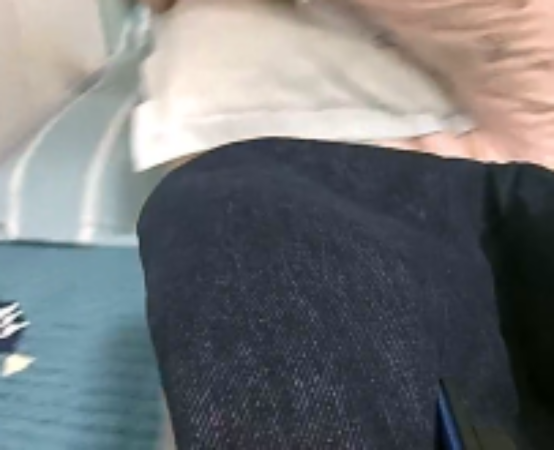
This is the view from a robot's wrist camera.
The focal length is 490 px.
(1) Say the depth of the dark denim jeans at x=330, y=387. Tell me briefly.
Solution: Depth: 0.098 metres.
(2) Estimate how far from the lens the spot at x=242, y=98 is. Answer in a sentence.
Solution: I'd say 0.483 metres.
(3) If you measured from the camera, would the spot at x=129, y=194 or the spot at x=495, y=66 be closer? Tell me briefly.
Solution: The spot at x=495, y=66.
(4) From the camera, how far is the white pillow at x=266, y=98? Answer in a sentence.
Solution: I'd say 0.484 metres.
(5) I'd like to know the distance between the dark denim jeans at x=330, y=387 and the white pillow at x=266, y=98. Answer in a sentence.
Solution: They're about 0.419 metres apart.
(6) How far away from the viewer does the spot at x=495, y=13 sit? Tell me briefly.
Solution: Roughly 0.418 metres from the viewpoint.
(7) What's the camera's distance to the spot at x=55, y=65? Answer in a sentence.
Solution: That's 0.796 metres.
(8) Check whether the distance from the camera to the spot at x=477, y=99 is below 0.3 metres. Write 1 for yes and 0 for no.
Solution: 0
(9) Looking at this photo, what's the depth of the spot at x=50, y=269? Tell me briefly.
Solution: Looks like 0.528 metres.
